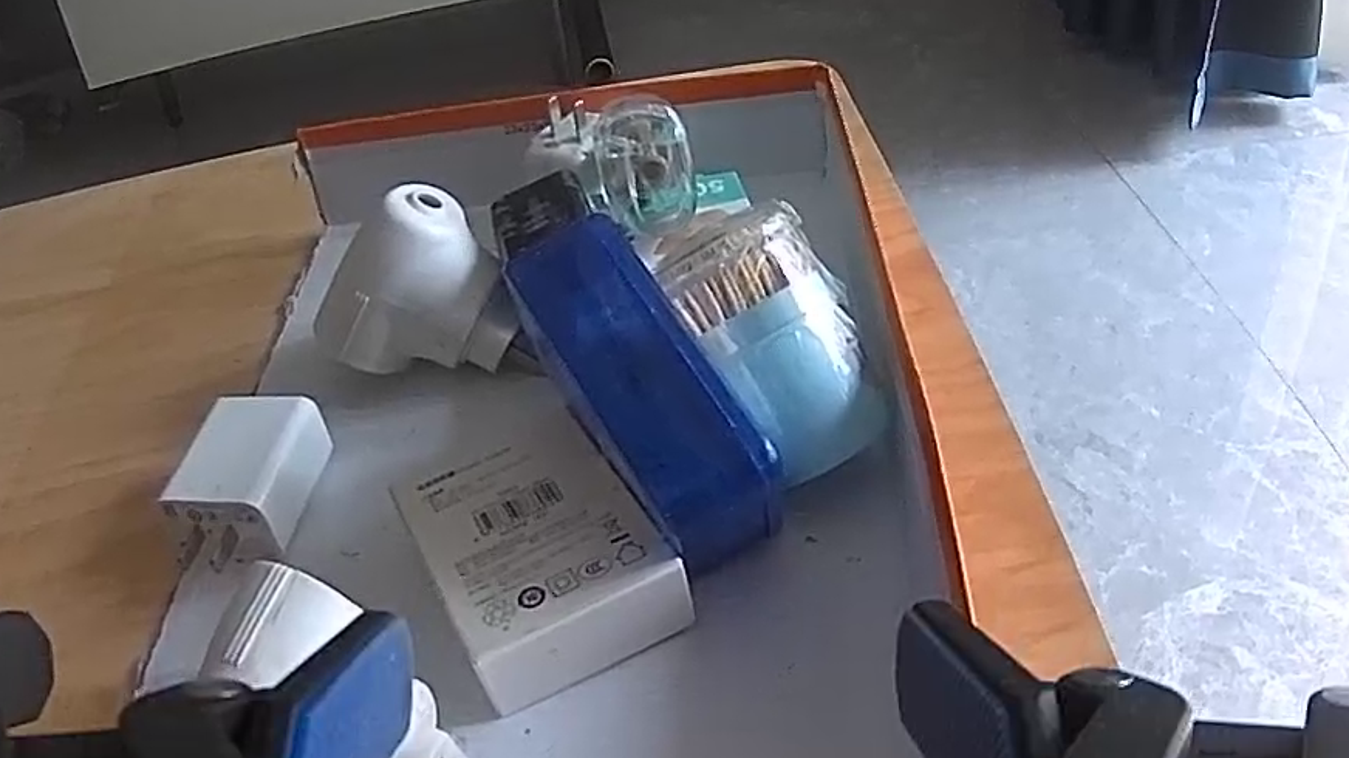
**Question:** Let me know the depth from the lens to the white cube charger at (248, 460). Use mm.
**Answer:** Depth: 338 mm.

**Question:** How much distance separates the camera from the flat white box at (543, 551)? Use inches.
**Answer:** The camera is 11.5 in from the flat white box at (543, 551).

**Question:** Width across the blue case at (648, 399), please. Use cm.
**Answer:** I'd estimate 3.5 cm.

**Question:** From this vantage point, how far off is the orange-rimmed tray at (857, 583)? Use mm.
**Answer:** It's about 301 mm away.

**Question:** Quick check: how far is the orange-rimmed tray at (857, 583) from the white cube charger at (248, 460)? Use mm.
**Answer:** About 184 mm.

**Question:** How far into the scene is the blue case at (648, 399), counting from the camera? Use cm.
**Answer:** Somewhere near 28.1 cm.

